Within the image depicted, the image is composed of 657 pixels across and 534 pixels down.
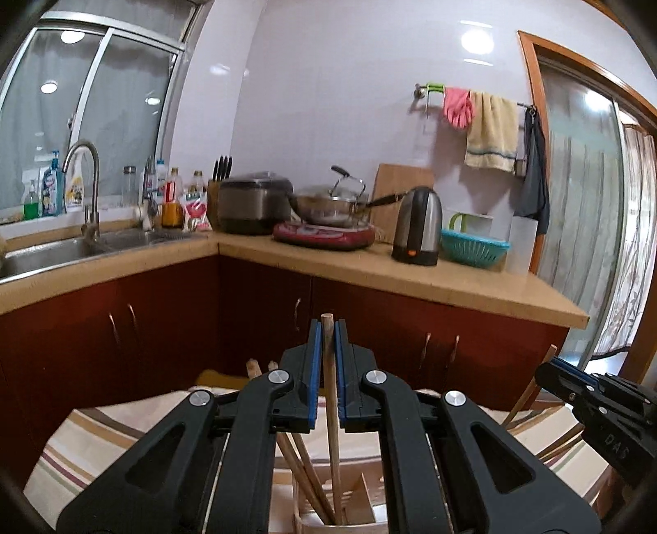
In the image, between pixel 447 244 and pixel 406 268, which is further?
pixel 447 244

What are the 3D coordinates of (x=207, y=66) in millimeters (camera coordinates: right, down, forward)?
(-718, -1172, 1012)

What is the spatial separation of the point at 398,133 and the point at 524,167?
595 millimetres

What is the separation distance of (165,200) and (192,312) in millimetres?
558

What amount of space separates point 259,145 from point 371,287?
1161mm

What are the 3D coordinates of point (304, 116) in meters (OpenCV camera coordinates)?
(-0.132, -0.795, 1.186)

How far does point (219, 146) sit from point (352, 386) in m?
1.61

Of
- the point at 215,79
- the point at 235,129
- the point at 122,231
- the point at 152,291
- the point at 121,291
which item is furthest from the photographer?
the point at 235,129

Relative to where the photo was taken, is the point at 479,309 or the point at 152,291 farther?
the point at 152,291

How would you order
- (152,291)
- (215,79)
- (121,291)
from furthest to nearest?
(215,79), (152,291), (121,291)

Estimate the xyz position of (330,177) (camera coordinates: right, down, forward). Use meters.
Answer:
(0.006, -0.432, 1.191)

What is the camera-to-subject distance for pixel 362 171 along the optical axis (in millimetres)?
1126

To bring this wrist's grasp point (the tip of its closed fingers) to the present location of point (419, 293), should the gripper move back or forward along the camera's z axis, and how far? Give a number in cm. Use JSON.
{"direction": "forward", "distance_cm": 42.5}

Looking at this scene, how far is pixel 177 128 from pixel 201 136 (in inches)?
7.04

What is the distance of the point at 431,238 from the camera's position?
2.274 ft

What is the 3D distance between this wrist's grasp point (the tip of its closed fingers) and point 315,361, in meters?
0.04

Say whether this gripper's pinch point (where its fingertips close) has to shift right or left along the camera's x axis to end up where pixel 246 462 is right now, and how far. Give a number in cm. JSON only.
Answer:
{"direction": "left", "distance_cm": 1.9}

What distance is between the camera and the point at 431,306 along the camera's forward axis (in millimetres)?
556

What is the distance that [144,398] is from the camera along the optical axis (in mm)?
518

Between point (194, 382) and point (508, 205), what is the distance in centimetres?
143.7

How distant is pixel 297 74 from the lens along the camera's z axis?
3.760 ft

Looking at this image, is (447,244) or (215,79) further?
(215,79)

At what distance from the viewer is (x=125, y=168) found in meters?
0.85

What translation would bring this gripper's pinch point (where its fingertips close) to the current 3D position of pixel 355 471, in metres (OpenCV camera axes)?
(0.023, 0.142, 0.033)

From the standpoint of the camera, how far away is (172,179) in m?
0.92

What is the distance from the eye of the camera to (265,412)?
6.1 cm

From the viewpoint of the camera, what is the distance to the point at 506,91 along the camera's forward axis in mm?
750
